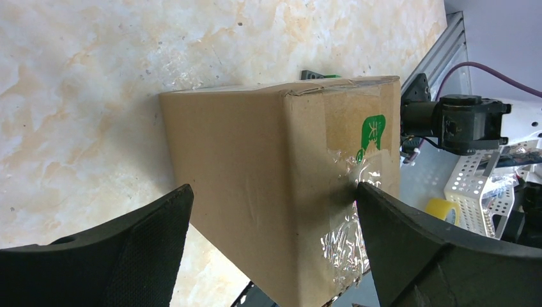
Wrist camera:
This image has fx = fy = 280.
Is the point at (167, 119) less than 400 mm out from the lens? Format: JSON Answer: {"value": true}
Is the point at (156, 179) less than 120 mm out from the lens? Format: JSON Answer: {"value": false}
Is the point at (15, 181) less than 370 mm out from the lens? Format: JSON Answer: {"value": true}
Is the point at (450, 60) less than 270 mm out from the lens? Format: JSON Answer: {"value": false}
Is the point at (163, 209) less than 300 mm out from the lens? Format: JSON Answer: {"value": true}
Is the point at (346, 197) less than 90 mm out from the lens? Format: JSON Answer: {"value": false}
